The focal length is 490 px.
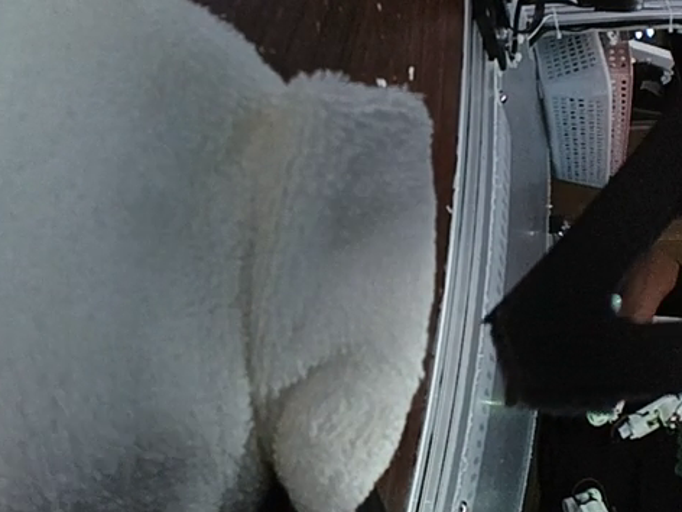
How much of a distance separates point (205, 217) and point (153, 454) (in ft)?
0.120

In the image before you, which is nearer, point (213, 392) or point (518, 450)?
point (213, 392)

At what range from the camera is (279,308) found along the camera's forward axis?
3.07 inches

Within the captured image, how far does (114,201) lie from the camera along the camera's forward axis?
2.33 inches

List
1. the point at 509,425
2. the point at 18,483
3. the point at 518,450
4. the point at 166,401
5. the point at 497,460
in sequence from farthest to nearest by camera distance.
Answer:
1. the point at 518,450
2. the point at 509,425
3. the point at 497,460
4. the point at 166,401
5. the point at 18,483

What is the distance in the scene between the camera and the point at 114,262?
59 mm

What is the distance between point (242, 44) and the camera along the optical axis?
0.090 meters

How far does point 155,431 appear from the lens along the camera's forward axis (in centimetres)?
6.3

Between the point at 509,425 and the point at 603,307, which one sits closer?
the point at 603,307

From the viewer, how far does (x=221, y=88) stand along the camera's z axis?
0.259 ft

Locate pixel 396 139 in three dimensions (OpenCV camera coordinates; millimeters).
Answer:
(10, -22, 89)

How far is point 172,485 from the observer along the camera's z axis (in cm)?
6.4

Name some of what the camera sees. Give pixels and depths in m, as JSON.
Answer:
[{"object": "cream towel", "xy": [104, 242], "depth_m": 0.058}]

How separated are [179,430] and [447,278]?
0.168 meters

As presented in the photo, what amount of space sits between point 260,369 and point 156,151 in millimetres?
38

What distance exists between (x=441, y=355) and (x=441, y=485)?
0.238ft

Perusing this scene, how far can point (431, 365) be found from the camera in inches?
7.93

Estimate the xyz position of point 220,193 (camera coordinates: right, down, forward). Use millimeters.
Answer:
(-19, -10, 76)
